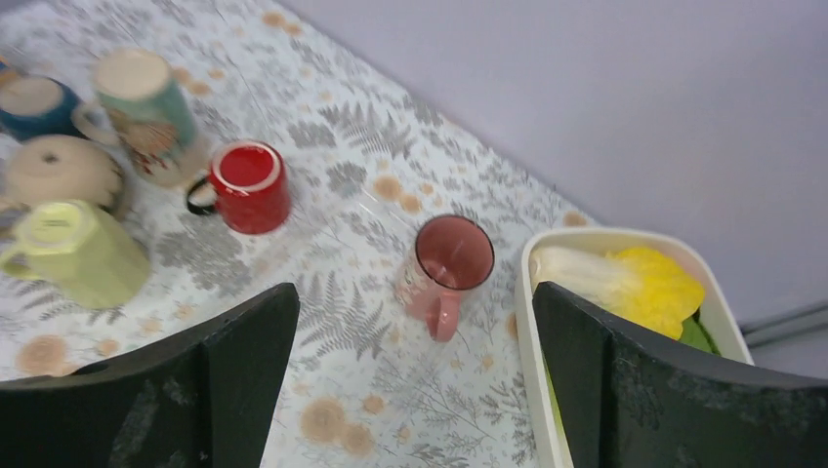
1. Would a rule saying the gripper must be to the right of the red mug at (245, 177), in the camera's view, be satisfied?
yes
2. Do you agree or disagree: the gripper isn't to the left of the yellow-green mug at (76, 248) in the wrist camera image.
agree
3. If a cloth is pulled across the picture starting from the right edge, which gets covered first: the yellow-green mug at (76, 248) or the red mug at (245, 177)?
the red mug
